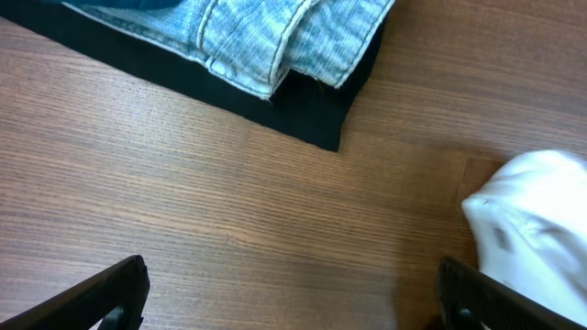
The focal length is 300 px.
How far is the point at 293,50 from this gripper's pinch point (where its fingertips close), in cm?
9.9

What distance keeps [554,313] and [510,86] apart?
218 mm

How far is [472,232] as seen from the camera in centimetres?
23.4

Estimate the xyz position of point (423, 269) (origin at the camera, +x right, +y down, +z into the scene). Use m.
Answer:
(0.101, 0.081, 0.231)

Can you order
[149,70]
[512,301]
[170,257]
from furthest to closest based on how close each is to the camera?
[170,257] → [149,70] → [512,301]

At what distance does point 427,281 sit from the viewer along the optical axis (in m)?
0.233

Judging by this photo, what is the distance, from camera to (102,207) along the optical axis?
8.08 inches

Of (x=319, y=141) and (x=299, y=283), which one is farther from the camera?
(x=299, y=283)

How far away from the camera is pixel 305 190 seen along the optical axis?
0.714 feet

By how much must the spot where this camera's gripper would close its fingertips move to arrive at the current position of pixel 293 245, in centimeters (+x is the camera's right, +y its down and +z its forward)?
(0.0, 2.5, 12.5)

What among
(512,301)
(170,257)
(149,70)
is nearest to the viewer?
(512,301)

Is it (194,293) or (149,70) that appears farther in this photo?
(194,293)

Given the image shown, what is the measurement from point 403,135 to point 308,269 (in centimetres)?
12.2

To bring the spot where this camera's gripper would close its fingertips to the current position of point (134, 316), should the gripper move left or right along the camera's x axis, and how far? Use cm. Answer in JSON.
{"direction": "left", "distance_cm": 4.7}

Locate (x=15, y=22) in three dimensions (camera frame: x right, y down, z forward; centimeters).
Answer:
(-17.7, -9.1, 18.8)

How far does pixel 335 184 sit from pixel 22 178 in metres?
0.215

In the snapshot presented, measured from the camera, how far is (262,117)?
196 mm

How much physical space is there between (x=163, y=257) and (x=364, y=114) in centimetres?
17.8

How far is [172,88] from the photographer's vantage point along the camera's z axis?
7.81 inches

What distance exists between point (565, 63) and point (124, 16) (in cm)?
30.5

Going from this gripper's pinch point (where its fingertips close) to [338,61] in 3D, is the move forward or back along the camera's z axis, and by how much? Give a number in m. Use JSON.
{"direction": "forward", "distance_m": 0.046}

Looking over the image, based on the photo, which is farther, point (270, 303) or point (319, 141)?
point (270, 303)

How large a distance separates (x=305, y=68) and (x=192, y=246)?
5.81 inches

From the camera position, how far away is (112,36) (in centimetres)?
17.8

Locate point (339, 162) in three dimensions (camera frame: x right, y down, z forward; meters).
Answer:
(0.034, -0.002, 0.218)

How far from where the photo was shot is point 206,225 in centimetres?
21.3

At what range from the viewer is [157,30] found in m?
0.143
